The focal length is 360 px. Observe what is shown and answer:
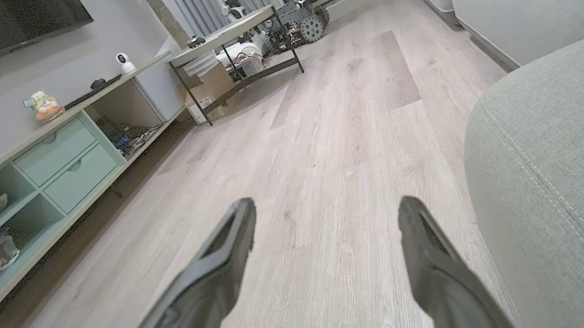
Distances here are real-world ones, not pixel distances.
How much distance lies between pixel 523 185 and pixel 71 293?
1609 mm

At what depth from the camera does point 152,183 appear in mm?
2056

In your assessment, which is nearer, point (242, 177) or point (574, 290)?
point (574, 290)

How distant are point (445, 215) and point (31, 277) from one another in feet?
6.321

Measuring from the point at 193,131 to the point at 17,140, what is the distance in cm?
97.5

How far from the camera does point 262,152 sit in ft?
5.427

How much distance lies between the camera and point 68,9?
2.426 metres

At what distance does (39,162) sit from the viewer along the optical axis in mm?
1573

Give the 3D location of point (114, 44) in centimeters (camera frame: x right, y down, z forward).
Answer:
(-131.1, -89.0, 275.7)

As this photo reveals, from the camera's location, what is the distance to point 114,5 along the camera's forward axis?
2900 mm

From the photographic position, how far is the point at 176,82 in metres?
2.558

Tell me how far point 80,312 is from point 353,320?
3.391 ft

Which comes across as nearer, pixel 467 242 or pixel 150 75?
pixel 467 242

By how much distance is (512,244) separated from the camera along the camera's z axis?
32.9cm

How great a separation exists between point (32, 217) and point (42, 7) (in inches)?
54.36

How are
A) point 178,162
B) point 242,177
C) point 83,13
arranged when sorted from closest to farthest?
1. point 242,177
2. point 178,162
3. point 83,13

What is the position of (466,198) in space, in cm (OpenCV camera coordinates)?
(40.6, 8.1, 81.0)

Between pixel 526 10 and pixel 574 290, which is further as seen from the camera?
pixel 526 10

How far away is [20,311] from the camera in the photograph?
1.562m

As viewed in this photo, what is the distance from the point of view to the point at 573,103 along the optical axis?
34.2 cm

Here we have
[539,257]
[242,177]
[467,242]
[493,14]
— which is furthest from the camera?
[242,177]

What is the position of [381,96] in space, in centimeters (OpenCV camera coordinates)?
(38.8, -28.9, 152.3)

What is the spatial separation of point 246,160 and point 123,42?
1.859 metres
